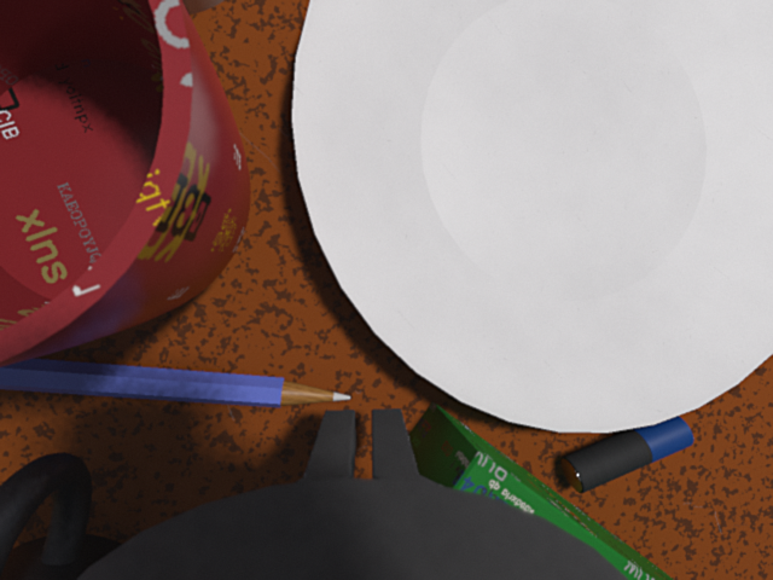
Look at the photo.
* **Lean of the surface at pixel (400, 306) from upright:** 63°
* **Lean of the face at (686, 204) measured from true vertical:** 90°
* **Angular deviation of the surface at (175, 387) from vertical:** 88°
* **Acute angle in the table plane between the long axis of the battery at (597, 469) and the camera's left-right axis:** 19°
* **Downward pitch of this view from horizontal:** 82°
